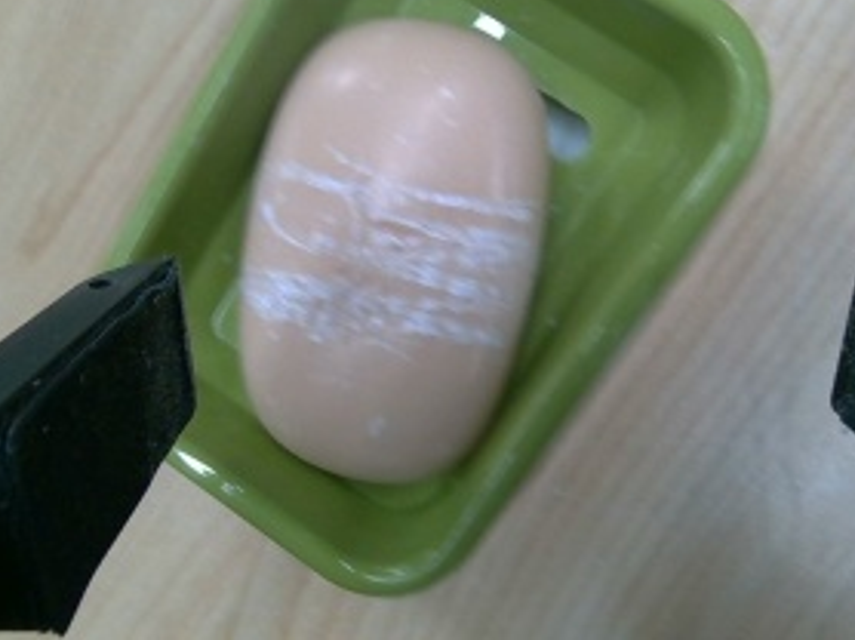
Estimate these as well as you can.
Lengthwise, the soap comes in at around eighty-six millimetres.
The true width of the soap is fifty-four millimetres.
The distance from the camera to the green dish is one hundred twenty millimetres.
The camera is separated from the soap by one hundred fourteen millimetres.
